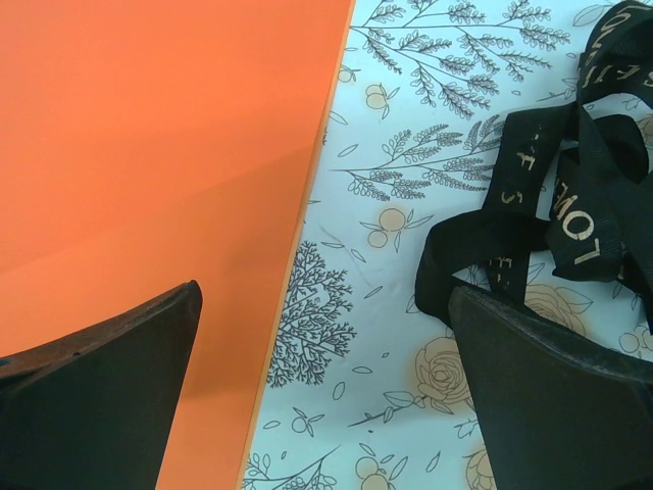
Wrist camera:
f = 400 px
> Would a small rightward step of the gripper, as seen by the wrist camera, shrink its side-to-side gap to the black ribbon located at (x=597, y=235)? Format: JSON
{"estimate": "yes"}
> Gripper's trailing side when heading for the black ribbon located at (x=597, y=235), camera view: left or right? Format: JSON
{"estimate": "left"}
